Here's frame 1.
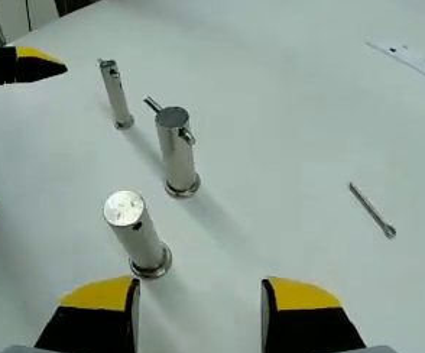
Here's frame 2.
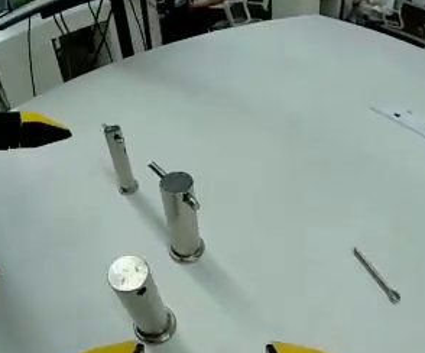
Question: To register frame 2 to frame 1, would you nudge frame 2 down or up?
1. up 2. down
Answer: 1

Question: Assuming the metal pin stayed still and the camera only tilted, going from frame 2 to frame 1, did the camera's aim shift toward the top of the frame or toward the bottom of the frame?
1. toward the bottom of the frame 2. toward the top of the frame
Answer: 1

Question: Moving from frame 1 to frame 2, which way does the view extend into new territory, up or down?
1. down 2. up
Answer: 2

